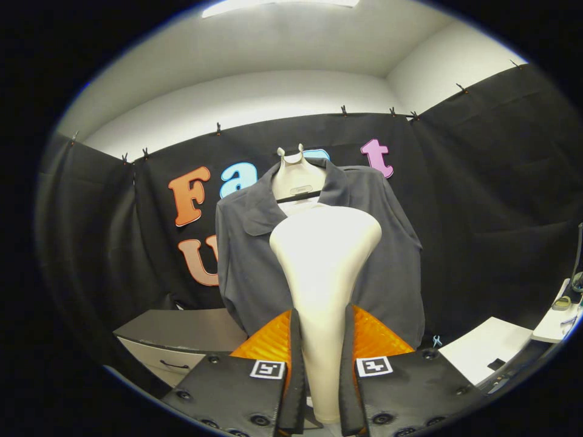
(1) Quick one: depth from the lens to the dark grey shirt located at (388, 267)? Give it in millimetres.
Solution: Roughly 377 millimetres
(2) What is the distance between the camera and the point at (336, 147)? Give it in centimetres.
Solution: Roughly 108.3 centimetres
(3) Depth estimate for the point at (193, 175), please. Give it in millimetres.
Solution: Roughly 1040 millimetres
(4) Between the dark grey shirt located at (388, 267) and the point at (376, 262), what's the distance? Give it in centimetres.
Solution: Roughly 3.3 centimetres
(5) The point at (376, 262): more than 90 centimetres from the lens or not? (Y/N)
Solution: N
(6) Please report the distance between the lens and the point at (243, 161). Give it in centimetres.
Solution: Roughly 107.5 centimetres
